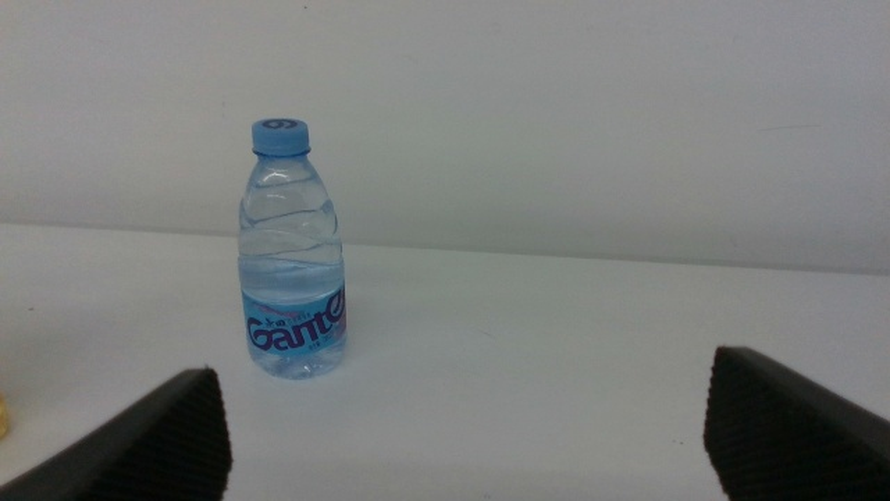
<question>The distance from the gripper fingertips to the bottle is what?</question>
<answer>Approx. 290 millimeters.</answer>
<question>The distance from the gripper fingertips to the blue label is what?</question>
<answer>Approx. 306 millimeters.</answer>
